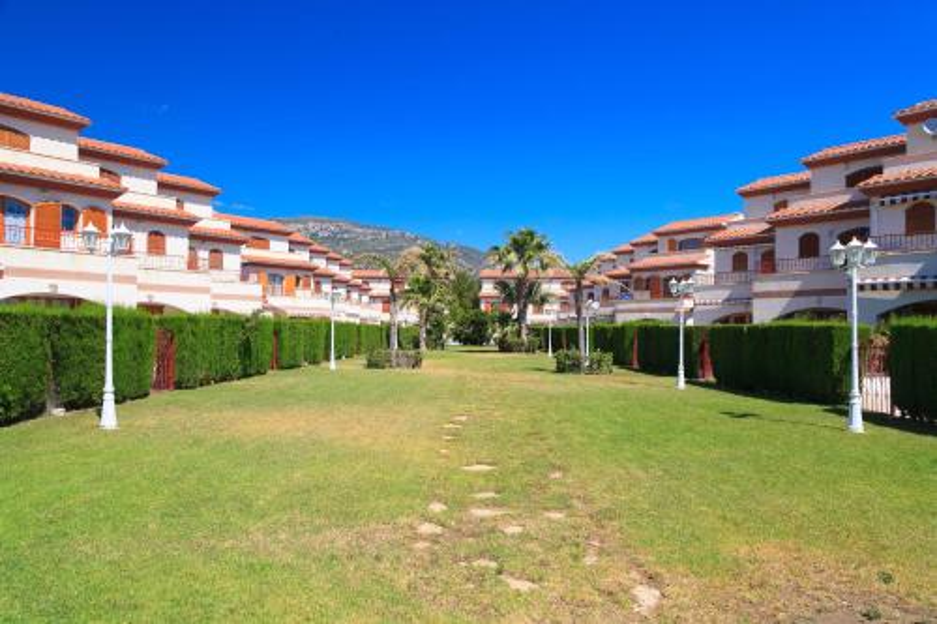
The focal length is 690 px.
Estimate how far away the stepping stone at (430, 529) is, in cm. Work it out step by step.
Endpoints: (416, 527), (443, 531)
True size ≈ 26.6 cm
Size in pixels = √((443 - 416)² + (531 - 527)²) = 27 px
Distance from the camera = focal length · true size / size in pixels = 690 · 26.6 / 27 = 679.8 cm
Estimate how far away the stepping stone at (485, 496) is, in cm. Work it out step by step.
Endpoints: (471, 496), (499, 495)
True size ≈ 32.2 cm
Size in pixels = √((499 - 471)² + (496 - 495)²) = 28 px
Distance from the camera = focal length · true size / size in pixels = 690 · 32.2 / 28 = 793.5 cm
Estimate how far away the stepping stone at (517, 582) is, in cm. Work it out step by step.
Endpoints: (501, 576), (537, 586)
True size ≈ 28.2 cm
Size in pixels = √((537 - 501)² + (586 - 576)²) = 37 px
Distance from the camera = focal length · true size / size in pixels = 690 · 28.2 / 37 = 525.9 cm
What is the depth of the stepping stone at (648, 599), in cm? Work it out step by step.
Endpoints: (632, 598), (662, 598)
True size ≈ 21.4 cm
Size in pixels = 662 - 632 = 30 px
Distance from the camera = focal length · true size / size in pixels = 690 · 21.4 / 30 = 492.2 cm
